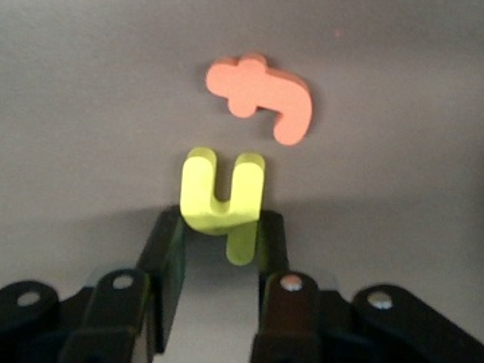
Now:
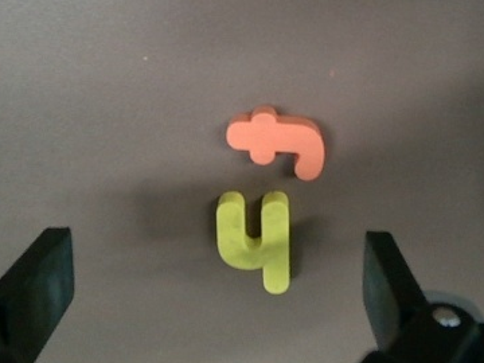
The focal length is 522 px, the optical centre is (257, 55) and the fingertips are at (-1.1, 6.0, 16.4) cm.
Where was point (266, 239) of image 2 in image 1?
[234, 204]
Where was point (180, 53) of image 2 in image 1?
out of view
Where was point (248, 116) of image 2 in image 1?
[234, 60]
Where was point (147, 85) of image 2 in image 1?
[129, 3]
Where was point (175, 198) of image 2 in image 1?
[139, 138]
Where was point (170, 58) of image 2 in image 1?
out of view
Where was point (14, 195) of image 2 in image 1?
out of view
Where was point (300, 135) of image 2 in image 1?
[287, 92]
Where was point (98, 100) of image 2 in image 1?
[71, 9]
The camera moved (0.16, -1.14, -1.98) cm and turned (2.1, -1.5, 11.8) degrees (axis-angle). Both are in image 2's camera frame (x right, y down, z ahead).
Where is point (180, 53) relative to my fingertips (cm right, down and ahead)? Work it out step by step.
Same point in image 1: out of view, so can't triangulate
Depth by eye ≈ 16.2 cm
Right of the camera = (x − centre x) × depth ÷ focal length = (180 − 257) × 16.2 ÷ 522 = -2.4 cm
Down from the camera = (y − centre y) × depth ÷ focal length = (53 − 55) × 16.2 ÷ 522 = -0.1 cm
Offset = (right, down, depth) − fingertips = (-2.4, -0.1, 16.2) − (-1.1, 6.0, 16.4) = (-1.3, -6.1, -0.2) cm
If I closed now, would that point be between the fingertips? no
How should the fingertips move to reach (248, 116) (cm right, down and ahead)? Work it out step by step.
Same point in image 1: (234, 60)
Lens distortion: small
Corrected for the turn = (234, 60) rotated by (-2.1, 1.5, -11.8) degrees = (251, 82)
Disparity in y = 82 − 116 = -34 px
Pixels from centre = 82 − 55 = 27 px
Depth = (focal length × move down − pixels from centre × move ahead) ÷ disparity = (522 × (-1.14) − 27 × (-1.98)) ÷ (-34) = (-595.08 − (-53.46)) ÷ (-34) = -541.62 ÷ (-34) = 15.9 cm
Right of the camera = (x − centre x) × depth ÷ focal length = (248 − 257) × 15.9 ÷ 522 = -0.3 cm
Down from the camera = (y − centre y) × depth ÷ focal length = (116 − 55) × 15.9 ÷ 522 = 1.9 cm
Offset = (right, down, depth) − fingertips = (-0.3, 1.9, 15.9) − (-1.1, 6.0, 16.4) = (0.8, -4.1, -0.5) cm
If I closed now, would that point be between the fingertips? no
